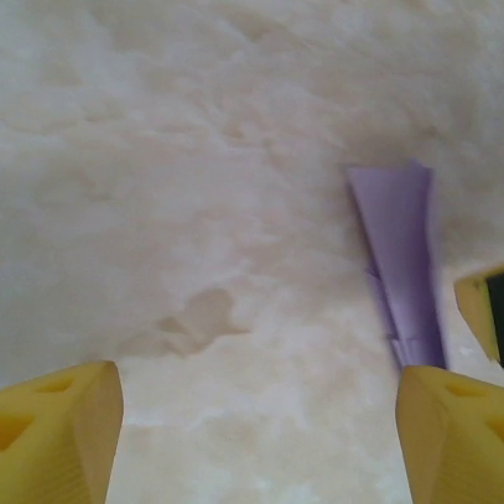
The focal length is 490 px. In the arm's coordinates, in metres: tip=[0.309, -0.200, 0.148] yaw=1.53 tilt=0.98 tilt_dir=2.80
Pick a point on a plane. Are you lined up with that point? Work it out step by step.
Plane: at (400, 250)
Going straight down, the gripper lands at: (129, 421)
Offset right in the image ≈ 0.150 m
Offset up in the image ≈ 0.100 m
Image right, in the arm's axes = (cos(yaw), sin(yaw)) = (cos(1.53), sin(1.53)) = (0.041, 0.999)
Image up, in the arm's axes = (-sin(yaw), cos(yaw)) = (-0.999, 0.041)
Move = offset right · image right + offset up · image up = 0.150 · (0.041, 0.999) + 0.100 · (-0.999, 0.041) = (-0.094, 0.154) m
New position = tip + move = (0.309, -0.200) + (-0.094, 0.154) = (0.215, -0.046) m
Distance to move = √((-0.094)² + 0.154²) = 0.180 m
Lined up (within 0.02 m)? 0.180 ≥ 0.02, so no
